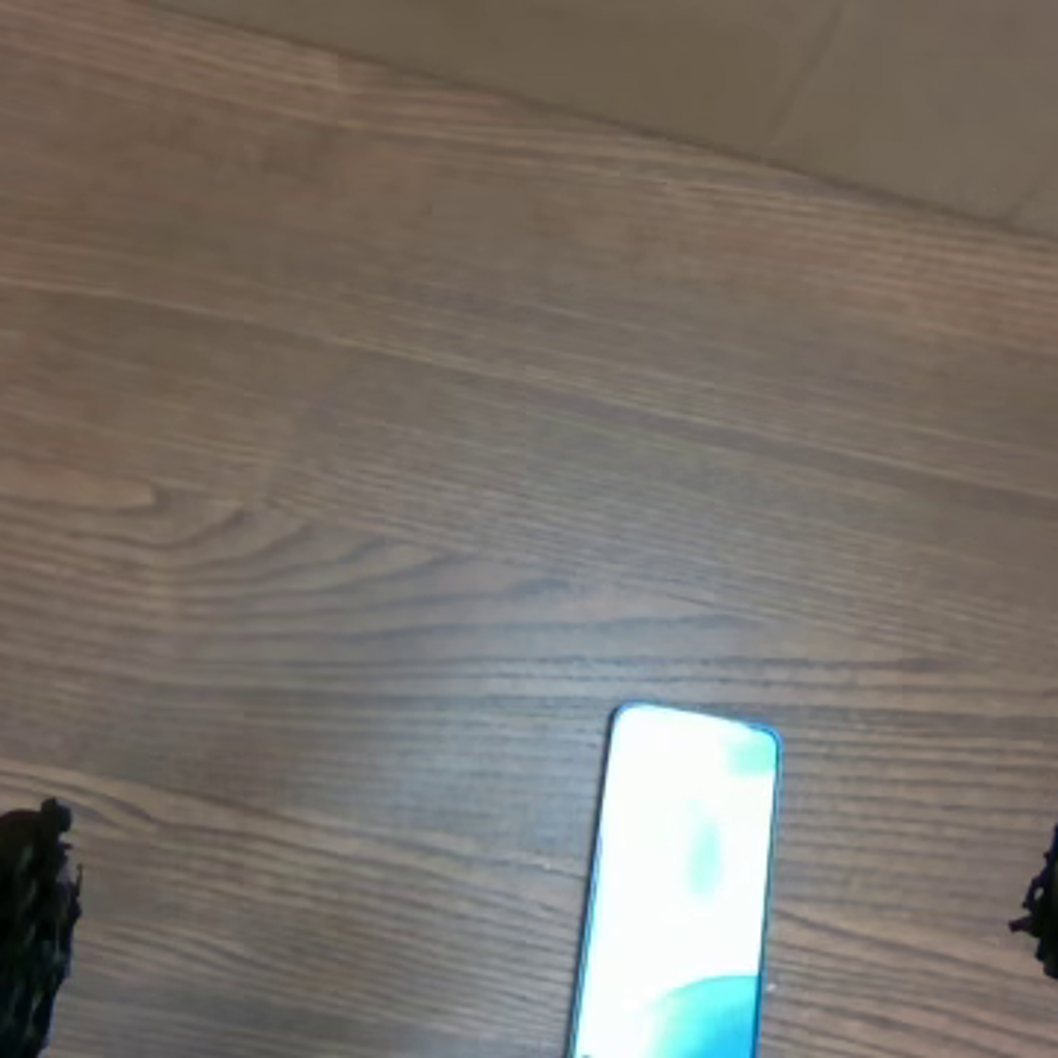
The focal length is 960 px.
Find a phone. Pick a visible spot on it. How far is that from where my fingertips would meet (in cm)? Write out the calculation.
Where the fingertips would meet: pixel (519, 869), depth: about 9.5 cm
Phone: pixel (674, 950), depth: about 39.0 cm
Forward = object depth - fingertip depth = 39.0 - 9.5 = 29.5 cm
Right of the fingertips: about 6.1 cm
Down from the fingertips: about 13.8 cm
Straight-line distance = sqrt(forward^2 + right^2 + down^2) = sqrt(29.5^2 + 6.1^2 + 13.8^2) = 33.1 cm
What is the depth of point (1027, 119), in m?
0.47
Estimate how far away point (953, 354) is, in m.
0.51
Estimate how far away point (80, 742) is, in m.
0.39
